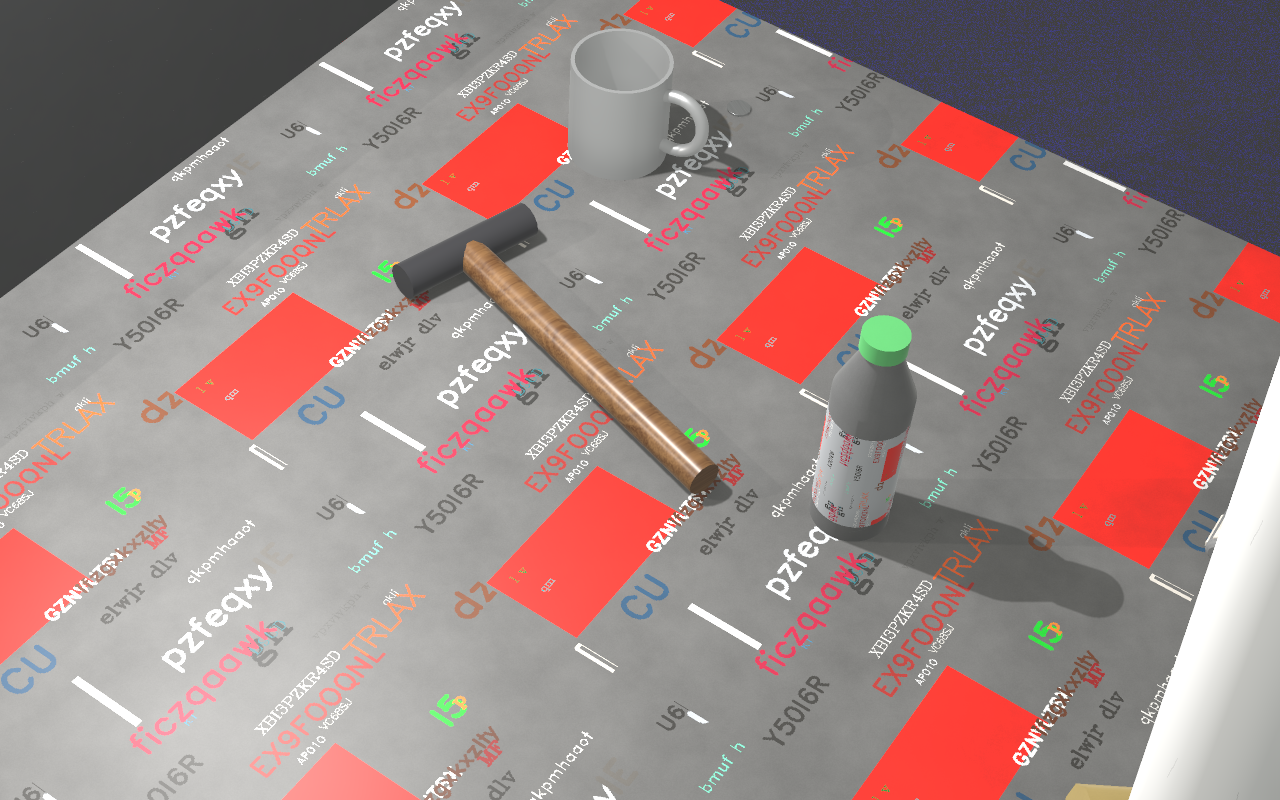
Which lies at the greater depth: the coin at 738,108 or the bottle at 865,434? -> the coin
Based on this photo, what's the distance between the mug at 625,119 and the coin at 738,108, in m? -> 0.14 m
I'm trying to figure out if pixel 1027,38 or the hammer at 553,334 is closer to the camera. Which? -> the hammer at 553,334
